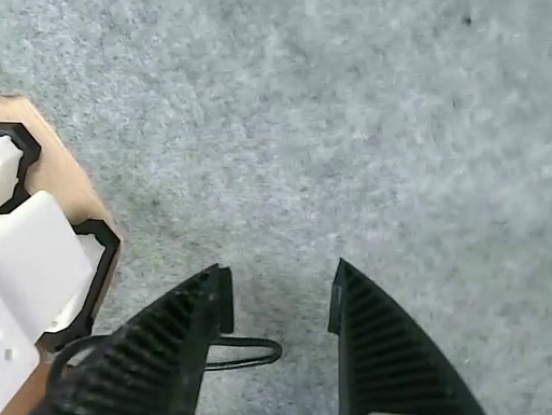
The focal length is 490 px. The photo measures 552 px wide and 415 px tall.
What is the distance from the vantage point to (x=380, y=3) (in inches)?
6.26

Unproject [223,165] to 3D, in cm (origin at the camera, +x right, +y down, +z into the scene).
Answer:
(-2.1, -1.7, 19.7)

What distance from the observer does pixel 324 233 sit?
205mm

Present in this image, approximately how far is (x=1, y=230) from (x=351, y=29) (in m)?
0.133

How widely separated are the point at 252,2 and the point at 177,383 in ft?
0.413

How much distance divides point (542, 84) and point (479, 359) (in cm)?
12.5

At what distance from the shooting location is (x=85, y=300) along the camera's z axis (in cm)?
23.5

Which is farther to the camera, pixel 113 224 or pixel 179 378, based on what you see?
pixel 113 224

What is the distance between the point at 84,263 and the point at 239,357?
0.095m

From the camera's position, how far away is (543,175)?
178 mm

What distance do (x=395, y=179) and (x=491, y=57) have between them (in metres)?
0.052

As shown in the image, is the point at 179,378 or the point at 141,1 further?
the point at 141,1

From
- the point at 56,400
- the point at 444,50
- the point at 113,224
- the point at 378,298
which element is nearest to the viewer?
the point at 56,400

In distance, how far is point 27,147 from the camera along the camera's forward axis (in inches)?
8.07

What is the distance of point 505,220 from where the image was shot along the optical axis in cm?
18.9

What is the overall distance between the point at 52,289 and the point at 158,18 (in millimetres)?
105

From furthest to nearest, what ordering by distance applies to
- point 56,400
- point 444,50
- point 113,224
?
point 113,224 → point 444,50 → point 56,400

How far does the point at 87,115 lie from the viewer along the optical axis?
0.644 feet

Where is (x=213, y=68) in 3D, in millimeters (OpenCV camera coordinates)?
(-23, -51, 178)

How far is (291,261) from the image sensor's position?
214 millimetres

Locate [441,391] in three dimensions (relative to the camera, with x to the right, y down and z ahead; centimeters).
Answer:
(2.9, 3.3, 8.7)

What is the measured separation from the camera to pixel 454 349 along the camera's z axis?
224mm

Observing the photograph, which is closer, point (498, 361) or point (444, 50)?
point (444, 50)
